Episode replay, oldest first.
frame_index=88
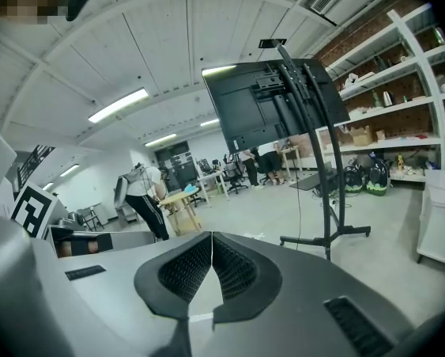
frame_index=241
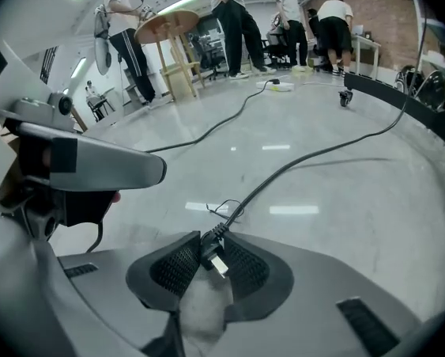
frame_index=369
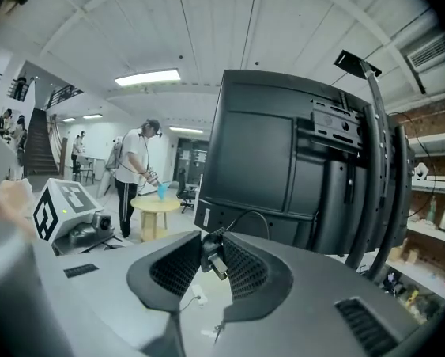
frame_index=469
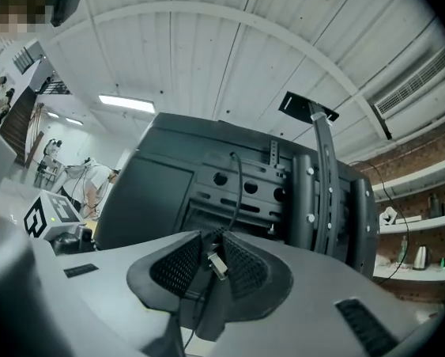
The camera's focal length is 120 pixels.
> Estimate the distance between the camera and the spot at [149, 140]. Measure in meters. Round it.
0.4 m.
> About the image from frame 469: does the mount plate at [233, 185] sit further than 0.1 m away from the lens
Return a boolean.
True
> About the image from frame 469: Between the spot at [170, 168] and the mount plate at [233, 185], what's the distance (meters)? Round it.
0.2 m.
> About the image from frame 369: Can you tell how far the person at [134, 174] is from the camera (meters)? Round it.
1.2 m.
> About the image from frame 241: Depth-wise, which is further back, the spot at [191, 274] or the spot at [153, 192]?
The spot at [153, 192].
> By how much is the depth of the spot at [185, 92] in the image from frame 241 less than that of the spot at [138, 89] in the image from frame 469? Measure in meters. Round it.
0.3 m.
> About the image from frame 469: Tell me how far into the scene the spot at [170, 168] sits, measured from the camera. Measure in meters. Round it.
0.3 m.
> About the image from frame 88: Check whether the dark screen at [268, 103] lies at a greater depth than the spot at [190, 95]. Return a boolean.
False
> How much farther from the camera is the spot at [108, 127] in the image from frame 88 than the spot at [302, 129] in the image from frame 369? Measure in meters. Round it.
1.7 m.
